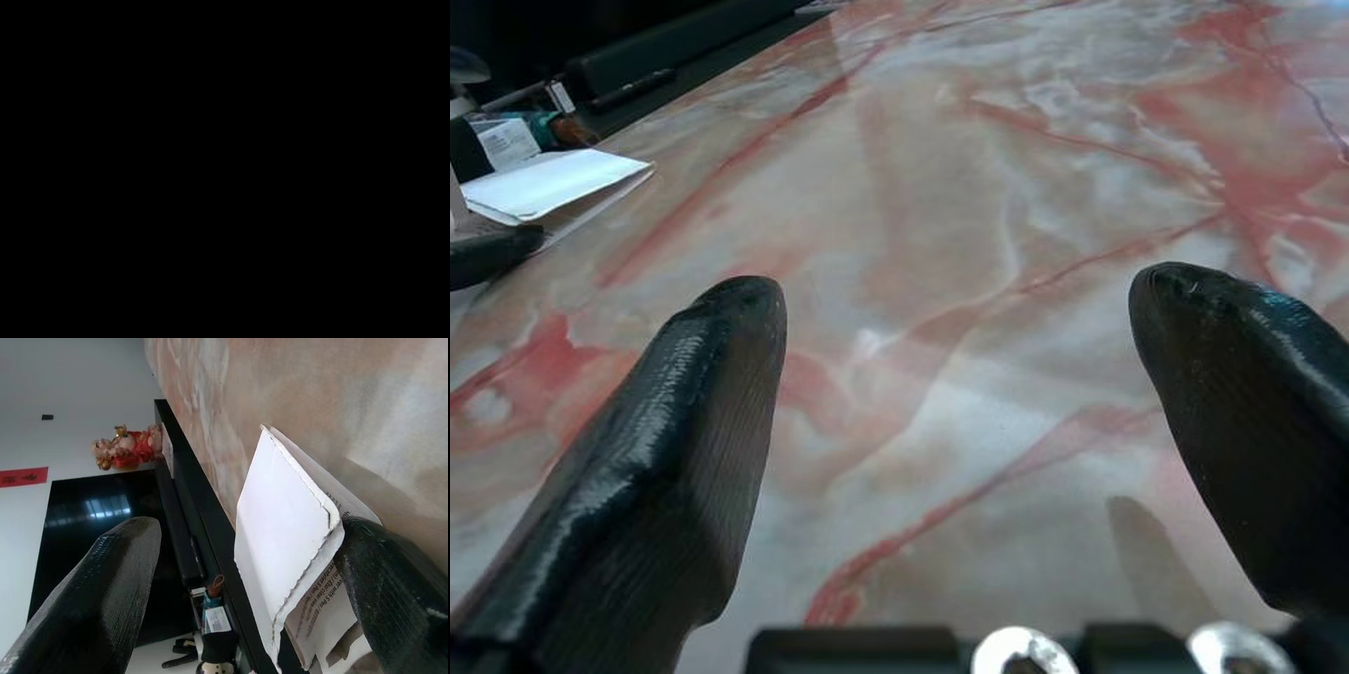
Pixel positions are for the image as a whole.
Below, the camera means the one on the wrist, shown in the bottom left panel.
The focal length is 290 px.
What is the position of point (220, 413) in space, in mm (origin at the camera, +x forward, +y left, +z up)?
(233, 3, 79)

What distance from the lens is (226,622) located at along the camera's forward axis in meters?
0.841

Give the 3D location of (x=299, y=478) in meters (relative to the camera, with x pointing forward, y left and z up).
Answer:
(0.111, -0.030, 0.012)

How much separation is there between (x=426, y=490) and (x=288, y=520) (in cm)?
4.8

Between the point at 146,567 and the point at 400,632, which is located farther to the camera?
the point at 146,567

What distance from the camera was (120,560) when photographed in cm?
6.7

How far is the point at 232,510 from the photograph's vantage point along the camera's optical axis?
245mm

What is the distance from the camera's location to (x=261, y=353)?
0.510ft

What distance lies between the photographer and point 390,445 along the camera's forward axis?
89 millimetres

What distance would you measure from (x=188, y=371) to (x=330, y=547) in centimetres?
28.0

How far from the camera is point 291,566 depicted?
4.00 inches

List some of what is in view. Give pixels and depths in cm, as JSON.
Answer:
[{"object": "white paper", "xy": [279, 549], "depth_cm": 11.6}]

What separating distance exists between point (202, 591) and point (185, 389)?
2.761 ft

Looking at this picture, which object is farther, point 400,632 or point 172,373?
point 172,373

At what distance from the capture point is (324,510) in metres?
0.091

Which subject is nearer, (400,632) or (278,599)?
(400,632)

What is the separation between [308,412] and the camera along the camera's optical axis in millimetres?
125

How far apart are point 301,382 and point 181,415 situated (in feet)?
0.887
